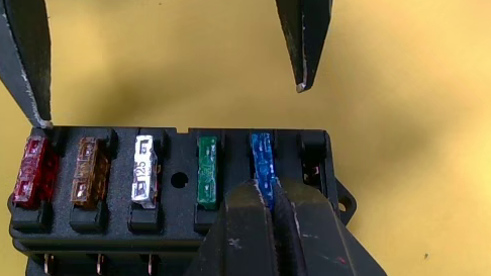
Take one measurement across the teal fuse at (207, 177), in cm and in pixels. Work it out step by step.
Real size: about 2.0 cm
Edge pixels: (207, 136), (207, 208)
Size in the image = 208 - 136 = 72 px
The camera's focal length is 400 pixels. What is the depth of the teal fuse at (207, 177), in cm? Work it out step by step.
Distance from the camera = focal length * real size / size in the image = 400 * 2.0 / 72 = 11.1 cm
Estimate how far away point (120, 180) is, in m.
0.112
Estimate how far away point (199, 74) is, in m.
0.160
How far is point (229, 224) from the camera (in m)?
0.072
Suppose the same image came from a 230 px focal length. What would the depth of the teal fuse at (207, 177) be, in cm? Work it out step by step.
Distance from the camera = focal length * real size / size in the image = 230 * 2.0 / 72 = 6.4 cm
